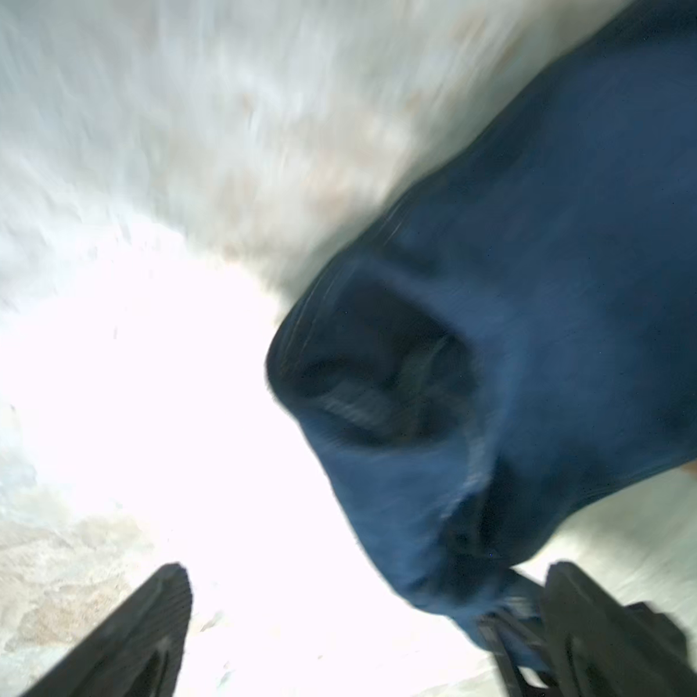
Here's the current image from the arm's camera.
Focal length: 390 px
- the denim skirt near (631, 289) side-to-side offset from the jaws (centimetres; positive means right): 13.2
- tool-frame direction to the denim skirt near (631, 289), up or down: up
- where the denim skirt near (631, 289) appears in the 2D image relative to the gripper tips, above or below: above
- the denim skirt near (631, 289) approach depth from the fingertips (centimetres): 12.5
